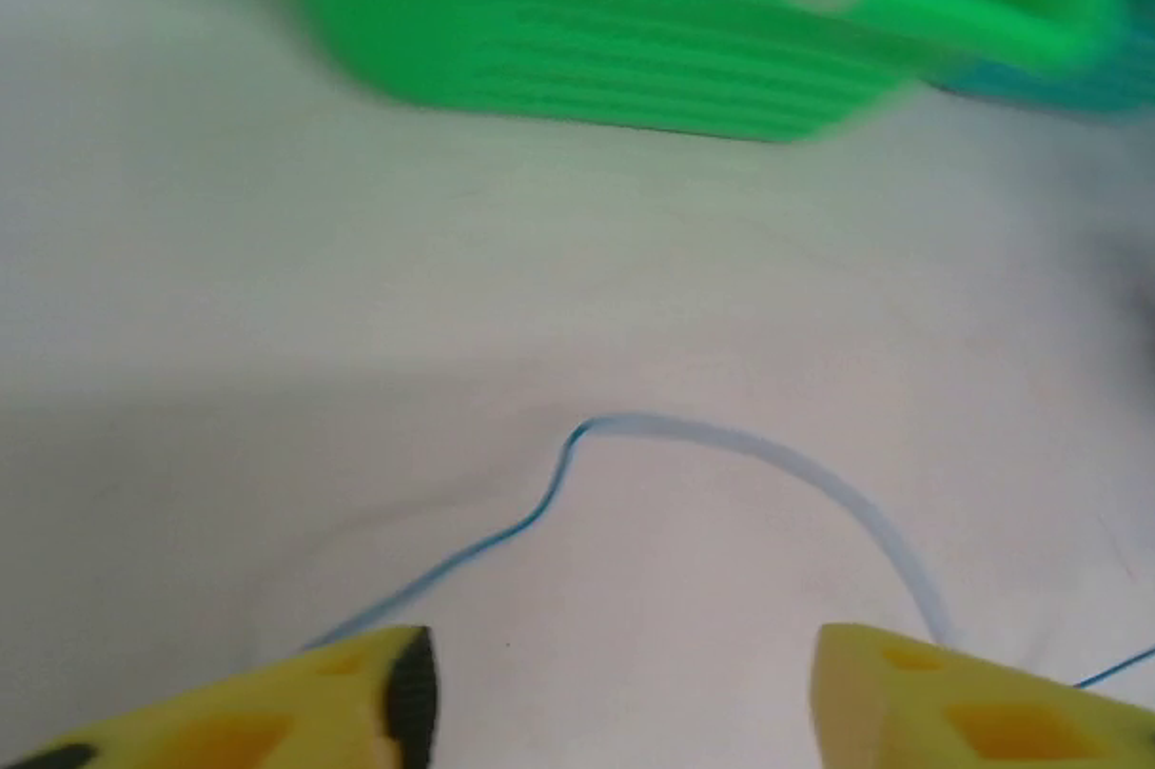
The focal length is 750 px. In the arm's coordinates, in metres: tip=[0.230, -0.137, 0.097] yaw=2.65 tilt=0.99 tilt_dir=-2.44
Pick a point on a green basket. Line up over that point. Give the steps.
Green basket: at (763, 33)
Spot straight below the gripper: (434, 693)
Gap right in the picture ~ 0.047 m
Gap up in the picture ~ 0.148 m
Picture right, in the arm's axes = (cos(yaw), sin(yaw)) = (cos(2.65), sin(2.65)) = (-0.882, 0.472)
Picture up, in the arm's axes = (-sin(yaw), cos(yaw)) = (-0.472, -0.882)
Move = gap right * picture right + gap up * picture up = 0.047 * (-0.882, 0.472) + 0.148 * (-0.472, -0.882) = (-0.111, -0.108) m
Target = tip + move = (0.230, -0.137) + (-0.111, -0.108) = (0.119, -0.245) m
Length of the move = sqrt((-0.111)**2 + (-0.108)**2) = 0.155 m
Lined up before moving (within 0.02 m)? 0.155 >= 0.02, so no
